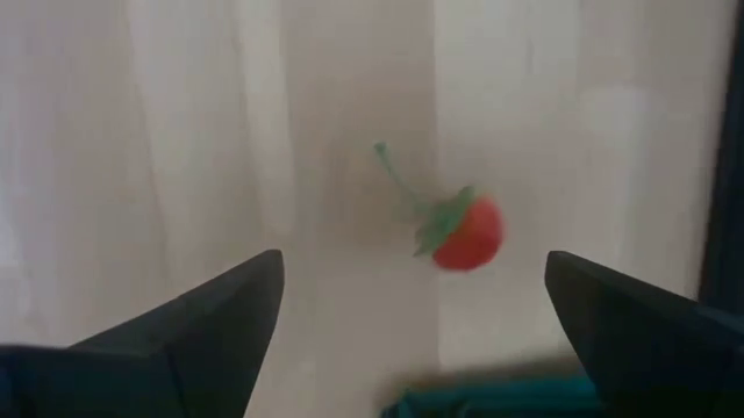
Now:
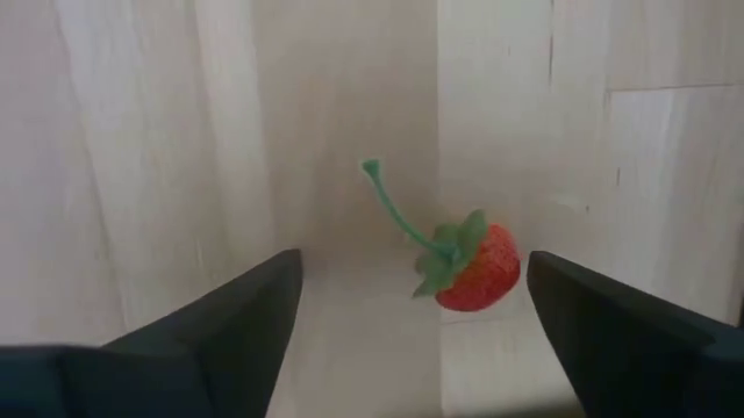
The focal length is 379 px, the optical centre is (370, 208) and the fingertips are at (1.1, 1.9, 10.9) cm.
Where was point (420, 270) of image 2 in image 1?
[419, 235]
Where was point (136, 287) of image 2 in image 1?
[183, 259]
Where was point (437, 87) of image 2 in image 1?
[435, 86]
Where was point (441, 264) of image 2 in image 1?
[436, 228]
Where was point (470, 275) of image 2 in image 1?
[459, 237]
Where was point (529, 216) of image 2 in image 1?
[515, 194]
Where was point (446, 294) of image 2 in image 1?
[441, 253]
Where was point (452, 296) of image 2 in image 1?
[445, 255]
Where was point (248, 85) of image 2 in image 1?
[278, 90]
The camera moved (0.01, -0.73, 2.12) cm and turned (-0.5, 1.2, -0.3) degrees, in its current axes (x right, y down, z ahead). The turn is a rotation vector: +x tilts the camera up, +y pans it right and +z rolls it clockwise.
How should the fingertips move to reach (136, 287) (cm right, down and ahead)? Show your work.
Same point in image 1: (183, 259)
Lens distortion: small
Without the rotation = (183, 259) rotated by (0.5, -1.2, 0.3) degrees = (173, 255)
Parallax in x = 173 - 136 = 37 px
Pixels from centre = 173 - 370 = -197 px
Depth = (focal length * move right - pixels from centre * move ahead) / parallax = (379 * 0.01 - (-197) * 2.12) / 37 = (3.79 - (-417.64)) / 37 = 421.43 / 37 = 11.4 cm
Right of the camera = (x - centre x) * depth / focal length = (136 - 370) * 11.4 / 379 = -7.0 cm
Down from the camera = (y - centre y) * depth / focal length = (287 - 208) * 11.4 / 379 = 2.4 cm
Offset = (right, down, depth) - fingertips = (-7.0, 2.4, 11.4) - (1.1, 1.9, 10.9) = (-8.1, 0.5, 0.5) cm
Between the fingers? no
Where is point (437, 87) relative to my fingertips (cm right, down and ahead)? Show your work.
Same point in image 1: (435, 86)
Lens distortion: small
Without the rotation = (435, 86) rotated by (0.5, -1.2, 0.3) degrees = (428, 83)
Parallax in x = 428 - 437 = -9 px, too small to triangulate
Depth by eye: about 10.4 cm
Right of the camera = (x - centre x) * depth / focal length = (437 - 370) * 10.4 / 379 = 1.8 cm
Down from the camera = (y - centre y) * depth / focal length = (87 - 208) * 10.4 / 379 = -3.3 cm
Offset = (right, down, depth) - fingertips = (1.8, -3.3, 10.4) - (1.1, 1.9, 10.9) = (0.7, -5.2, -0.5) cm
Between the fingers? no
